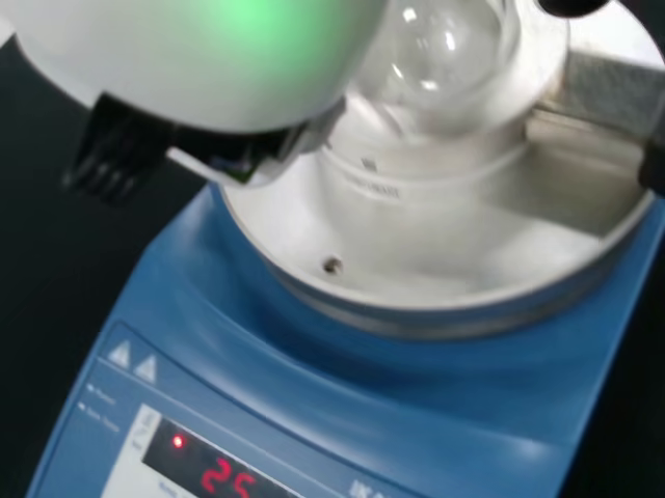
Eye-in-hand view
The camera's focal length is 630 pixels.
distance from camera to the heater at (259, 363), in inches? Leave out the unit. 8.0
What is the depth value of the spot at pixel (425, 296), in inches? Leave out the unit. 6.7
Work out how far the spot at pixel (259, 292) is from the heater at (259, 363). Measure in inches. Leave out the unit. 1.0
